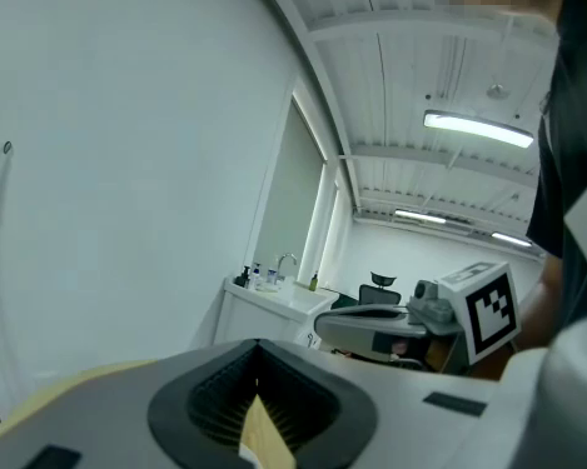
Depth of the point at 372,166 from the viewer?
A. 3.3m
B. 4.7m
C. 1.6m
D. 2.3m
A
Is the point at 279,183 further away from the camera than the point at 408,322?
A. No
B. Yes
B
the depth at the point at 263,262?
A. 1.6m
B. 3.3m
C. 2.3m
A
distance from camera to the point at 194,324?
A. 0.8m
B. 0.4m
A
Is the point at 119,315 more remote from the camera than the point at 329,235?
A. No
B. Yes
A
